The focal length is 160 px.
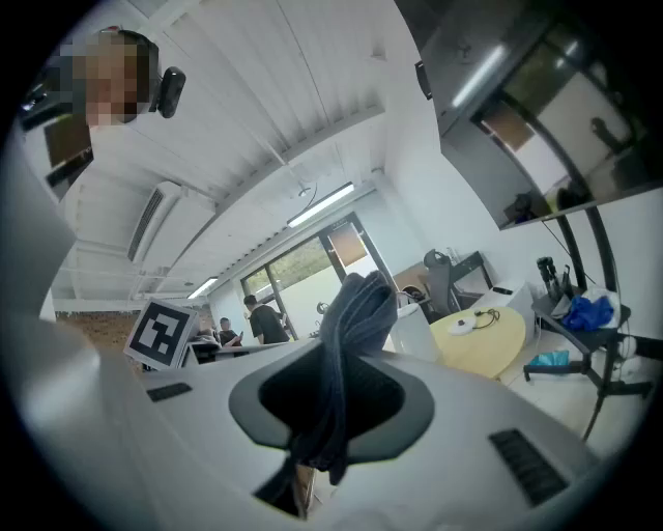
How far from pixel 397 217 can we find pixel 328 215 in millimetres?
1304

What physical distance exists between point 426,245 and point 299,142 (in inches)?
90.77

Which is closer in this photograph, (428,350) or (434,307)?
(428,350)

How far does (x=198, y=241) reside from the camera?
183.1cm

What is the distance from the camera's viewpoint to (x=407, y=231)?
7.959 feet

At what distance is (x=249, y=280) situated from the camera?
12.373 ft

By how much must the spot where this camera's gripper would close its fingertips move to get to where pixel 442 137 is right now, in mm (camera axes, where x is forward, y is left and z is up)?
(565, -668, 802)

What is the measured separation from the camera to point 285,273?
11.626 ft

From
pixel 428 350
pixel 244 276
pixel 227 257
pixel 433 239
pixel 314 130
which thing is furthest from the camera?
pixel 244 276

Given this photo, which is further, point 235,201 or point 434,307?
point 235,201

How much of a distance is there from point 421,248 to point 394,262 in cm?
55.4

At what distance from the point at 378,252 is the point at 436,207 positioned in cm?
134.5

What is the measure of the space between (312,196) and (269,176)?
1072mm

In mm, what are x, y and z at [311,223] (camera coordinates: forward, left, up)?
(3052, 430, 767)

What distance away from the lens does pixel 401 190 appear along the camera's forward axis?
7.524ft

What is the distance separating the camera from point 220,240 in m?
2.432

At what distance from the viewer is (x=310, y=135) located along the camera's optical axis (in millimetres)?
1544

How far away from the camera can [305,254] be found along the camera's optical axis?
11.348 feet

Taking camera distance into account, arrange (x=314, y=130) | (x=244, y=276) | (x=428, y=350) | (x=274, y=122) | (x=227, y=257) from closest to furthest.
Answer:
1. (x=428, y=350)
2. (x=274, y=122)
3. (x=314, y=130)
4. (x=227, y=257)
5. (x=244, y=276)

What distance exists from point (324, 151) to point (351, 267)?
212.9 cm

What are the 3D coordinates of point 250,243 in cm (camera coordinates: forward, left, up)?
(301.7, 171.9, 38.9)

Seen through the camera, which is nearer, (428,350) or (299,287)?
(428,350)

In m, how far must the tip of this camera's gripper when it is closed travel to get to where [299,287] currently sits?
3.436

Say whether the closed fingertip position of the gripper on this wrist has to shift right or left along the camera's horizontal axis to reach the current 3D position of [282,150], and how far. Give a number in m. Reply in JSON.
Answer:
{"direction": "left", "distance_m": 0.596}

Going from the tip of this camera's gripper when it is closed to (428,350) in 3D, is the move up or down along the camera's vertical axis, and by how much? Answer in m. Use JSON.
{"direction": "down", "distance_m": 0.281}

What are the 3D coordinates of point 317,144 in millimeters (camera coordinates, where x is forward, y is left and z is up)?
(1496, 170, 1304)

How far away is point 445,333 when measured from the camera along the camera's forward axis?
631mm
